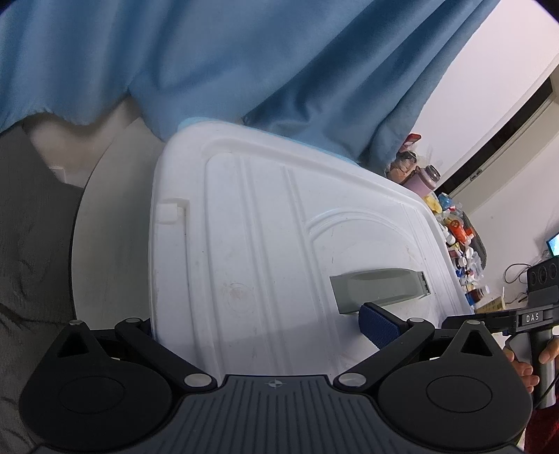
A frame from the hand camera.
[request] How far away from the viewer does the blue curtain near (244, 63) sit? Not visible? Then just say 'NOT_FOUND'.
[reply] 44.8 centimeters
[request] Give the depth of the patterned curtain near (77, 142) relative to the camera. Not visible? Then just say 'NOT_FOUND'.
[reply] NOT_FOUND
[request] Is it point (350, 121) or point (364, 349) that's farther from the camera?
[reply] point (350, 121)
